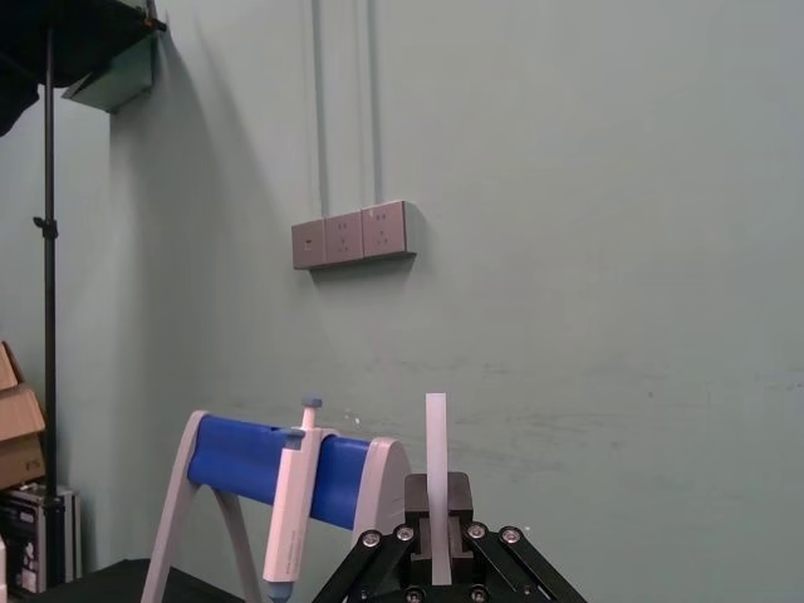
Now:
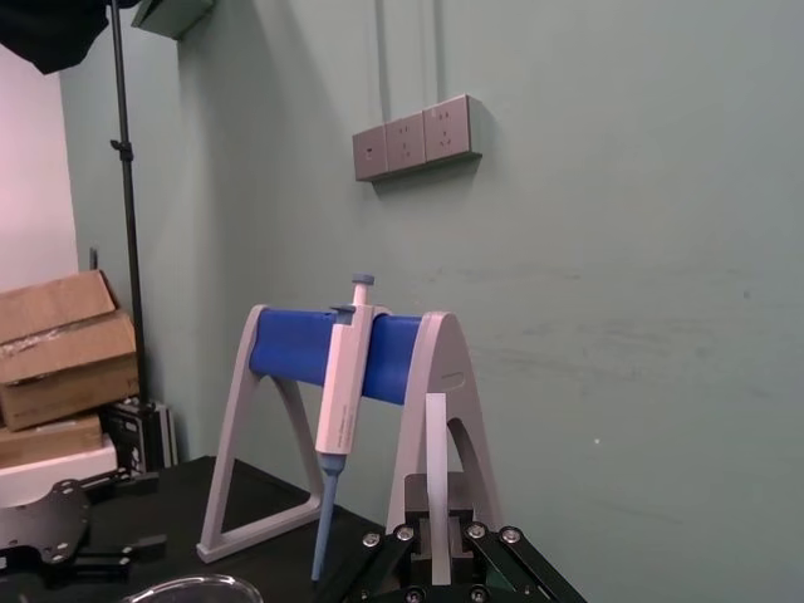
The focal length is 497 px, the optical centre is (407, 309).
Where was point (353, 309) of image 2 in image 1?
[302, 434]
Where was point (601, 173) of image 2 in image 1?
[524, 279]
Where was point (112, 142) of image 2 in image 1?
[35, 219]
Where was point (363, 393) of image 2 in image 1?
[311, 515]
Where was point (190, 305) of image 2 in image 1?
[108, 381]
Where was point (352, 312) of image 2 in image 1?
[301, 436]
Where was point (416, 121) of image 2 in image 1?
[354, 219]
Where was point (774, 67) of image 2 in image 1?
[660, 204]
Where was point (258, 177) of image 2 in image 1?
[191, 255]
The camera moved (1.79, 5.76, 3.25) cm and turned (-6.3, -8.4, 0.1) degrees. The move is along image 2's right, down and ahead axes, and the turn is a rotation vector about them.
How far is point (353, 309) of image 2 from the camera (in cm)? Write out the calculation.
In image 1: (302, 434)
Lens distortion: small
With the camera's turn undone = (302, 434) rotated by (6.3, 8.4, -0.1) degrees = (378, 375)
Parallax in y = 375 − 309 = 66 px
Pixels from centre = 375 − 309 = 66 px
Depth = (focal length × move down − pixels from centre × move ahead) / parallax = (497 × 5.76 − 66 × 3.25) / 66 = (2862.72 − 214.5) / 66 = 2648.22 / 66 = 40.1 cm
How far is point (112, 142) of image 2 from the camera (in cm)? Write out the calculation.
In image 1: (35, 219)
Lens distortion: small
With the camera's turn undone = (35, 219) rotated by (6.3, 8.4, -0.1) degrees = (131, 173)
Parallax in y = 173 − 142 = 31 px
Pixels from centre = 173 − 309 = -136 px
Depth = (focal length × move down − pixels from centre × move ahead) / parallax = (497 × 5.76 − (-136) × 3.25) / 31 = (2862.72 − (-442)) / 31 = 3304.72 / 31 = 106.6 cm
